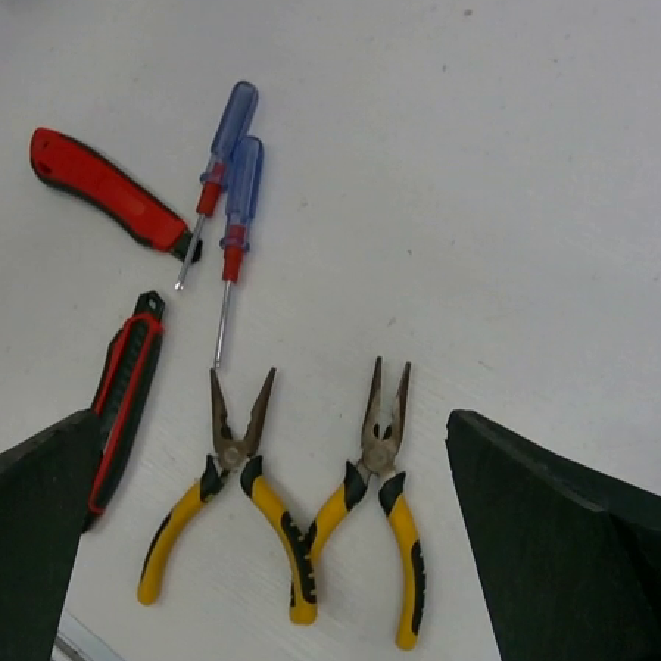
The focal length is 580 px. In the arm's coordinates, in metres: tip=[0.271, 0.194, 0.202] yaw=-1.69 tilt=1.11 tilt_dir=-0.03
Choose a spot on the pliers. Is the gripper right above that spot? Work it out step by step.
Pliers: pixel (233, 452)
Spot straight below the gripper: (338, 461)
Error right in the image ≈ -0.063 m
Error up in the image ≈ 0.006 m
Image right, in the arm's axes = (cos(yaw), sin(yaw)) = (cos(-1.69), sin(-1.69)) = (-0.119, -0.993)
Image up, in the arm's axes = (-sin(yaw), cos(yaw)) = (0.993, -0.119)
Move = error right × image right + error up × image up = -0.063 × (-0.119, -0.993) + 0.006 × (0.993, -0.119) = (0.013, 0.062) m
Target = tip + move = (0.271, 0.194) + (0.013, 0.062) = (0.284, 0.256) m
Distance to move = √(0.013² + 0.062²) = 0.063 m
Lined up (within 0.02 m)? 0.063 ≥ 0.02, so no
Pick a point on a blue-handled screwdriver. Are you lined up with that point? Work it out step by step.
Blue-handled screwdriver: pixel (249, 153)
Spot straight below the gripper: (338, 461)
Error right in the image ≈ -0.052 m
Error up in the image ≈ 0.204 m
Image right, in the arm's axes = (cos(yaw), sin(yaw)) = (cos(-1.69), sin(-1.69)) = (-0.119, -0.993)
Image up, in the arm's axes = (-sin(yaw), cos(yaw)) = (0.993, -0.119)
Move = error right × image right + error up × image up = -0.052 × (-0.119, -0.993) + 0.204 × (0.993, -0.119) = (0.209, 0.027) m
Target = tip + move = (0.271, 0.194) + (0.209, 0.027) = (0.480, 0.221) m
Distance to move = √(0.209² + 0.027²) = 0.211 m
Lined up (within 0.02 m)? 0.211 ≥ 0.02, so no
